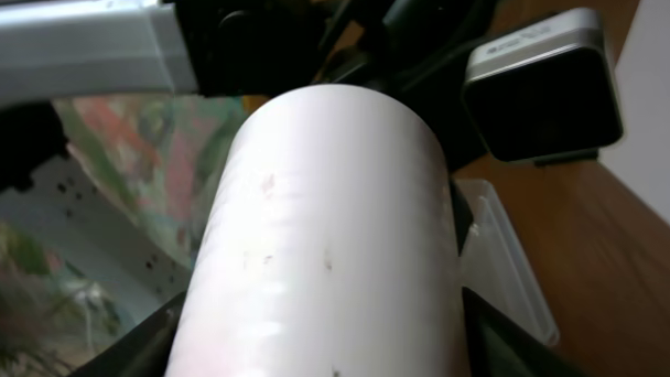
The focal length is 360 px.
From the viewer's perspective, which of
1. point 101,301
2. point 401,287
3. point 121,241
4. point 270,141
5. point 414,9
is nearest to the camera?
point 401,287

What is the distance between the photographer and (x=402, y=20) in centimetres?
18.9

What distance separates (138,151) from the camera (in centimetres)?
95.6

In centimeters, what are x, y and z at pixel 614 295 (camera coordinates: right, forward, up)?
(42.2, 54.3, -16.3)

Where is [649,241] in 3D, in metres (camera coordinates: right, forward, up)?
(0.543, 0.622, -0.092)

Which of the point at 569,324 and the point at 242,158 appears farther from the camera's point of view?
the point at 569,324

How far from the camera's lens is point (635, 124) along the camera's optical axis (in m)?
0.723

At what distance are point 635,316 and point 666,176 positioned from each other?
1.009 feet

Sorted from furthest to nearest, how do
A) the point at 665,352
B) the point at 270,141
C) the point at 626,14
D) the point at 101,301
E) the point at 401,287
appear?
the point at 101,301 → the point at 626,14 → the point at 665,352 → the point at 270,141 → the point at 401,287

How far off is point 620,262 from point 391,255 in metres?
0.702

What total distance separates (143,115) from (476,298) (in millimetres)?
981

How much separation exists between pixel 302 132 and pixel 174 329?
0.181 feet

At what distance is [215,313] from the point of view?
2.62 inches

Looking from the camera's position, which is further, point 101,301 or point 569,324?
point 101,301

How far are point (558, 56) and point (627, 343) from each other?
545 millimetres

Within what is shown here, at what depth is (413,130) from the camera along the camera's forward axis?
0.098m

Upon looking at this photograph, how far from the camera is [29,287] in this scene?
1.232 metres

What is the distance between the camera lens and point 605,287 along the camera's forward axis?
0.557m

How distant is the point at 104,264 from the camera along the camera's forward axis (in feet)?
1.041

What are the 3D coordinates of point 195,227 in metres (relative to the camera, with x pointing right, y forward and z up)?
(-0.436, 1.108, -0.122)

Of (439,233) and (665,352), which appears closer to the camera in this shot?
(439,233)

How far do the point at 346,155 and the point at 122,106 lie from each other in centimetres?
98.1

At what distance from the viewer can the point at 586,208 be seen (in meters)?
0.707
